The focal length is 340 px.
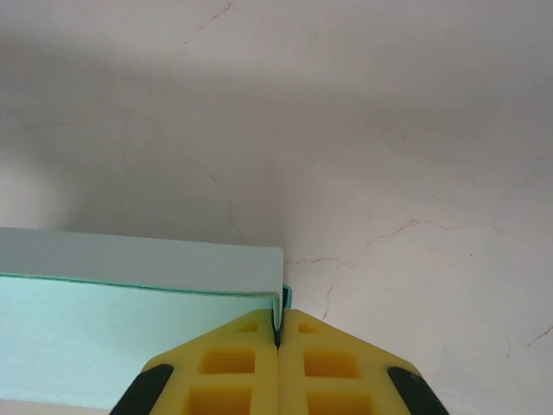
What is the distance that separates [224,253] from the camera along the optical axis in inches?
4.12

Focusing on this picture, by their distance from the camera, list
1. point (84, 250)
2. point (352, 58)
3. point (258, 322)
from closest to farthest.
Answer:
point (258, 322) → point (84, 250) → point (352, 58)

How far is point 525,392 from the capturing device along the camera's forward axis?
0.673 ft

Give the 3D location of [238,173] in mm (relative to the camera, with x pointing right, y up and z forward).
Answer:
(-21, 20, 200)

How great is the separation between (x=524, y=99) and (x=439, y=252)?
3.85 inches

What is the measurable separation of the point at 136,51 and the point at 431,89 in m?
0.171

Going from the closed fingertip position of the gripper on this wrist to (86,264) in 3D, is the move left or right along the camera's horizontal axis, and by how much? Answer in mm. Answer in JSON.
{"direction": "left", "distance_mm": 55}

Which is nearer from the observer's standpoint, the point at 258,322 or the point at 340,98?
the point at 258,322

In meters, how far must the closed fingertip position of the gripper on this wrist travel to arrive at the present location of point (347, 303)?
0.121

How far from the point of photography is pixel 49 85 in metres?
0.201

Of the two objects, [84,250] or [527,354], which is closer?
[84,250]

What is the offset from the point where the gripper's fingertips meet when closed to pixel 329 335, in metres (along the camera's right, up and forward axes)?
(0.011, 0.005, -0.019)

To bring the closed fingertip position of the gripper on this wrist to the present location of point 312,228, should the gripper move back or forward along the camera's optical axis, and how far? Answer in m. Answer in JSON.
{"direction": "forward", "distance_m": 0.108}

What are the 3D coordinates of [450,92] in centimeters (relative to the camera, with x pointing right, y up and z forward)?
(10.0, 6.5, 19.1)

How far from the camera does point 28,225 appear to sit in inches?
8.23

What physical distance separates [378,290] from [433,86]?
0.399 ft

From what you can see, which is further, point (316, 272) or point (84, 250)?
point (316, 272)

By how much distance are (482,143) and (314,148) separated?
0.096m

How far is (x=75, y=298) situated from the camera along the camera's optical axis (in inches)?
4.46

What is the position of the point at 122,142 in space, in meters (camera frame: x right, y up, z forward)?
(-0.091, 0.039, 0.202)

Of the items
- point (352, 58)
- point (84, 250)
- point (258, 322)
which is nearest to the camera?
point (258, 322)

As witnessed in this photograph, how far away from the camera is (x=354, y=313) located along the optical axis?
8.07 inches

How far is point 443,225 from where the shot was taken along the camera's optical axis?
198 mm

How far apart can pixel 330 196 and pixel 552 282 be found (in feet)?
0.461

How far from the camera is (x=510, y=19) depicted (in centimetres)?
18.6

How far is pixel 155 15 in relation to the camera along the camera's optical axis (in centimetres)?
19.4

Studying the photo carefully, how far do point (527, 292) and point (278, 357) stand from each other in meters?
0.201
